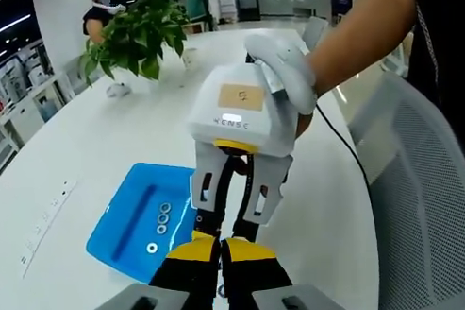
Q1. which one closer to camera, the small tan label or the blue container? Answer in JSON.
A1. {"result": "small tan label"}

Q2. What would a ruler say the small tan label is, lengthwise? Answer in m. Answer in JSON.
A2. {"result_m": 0.025}

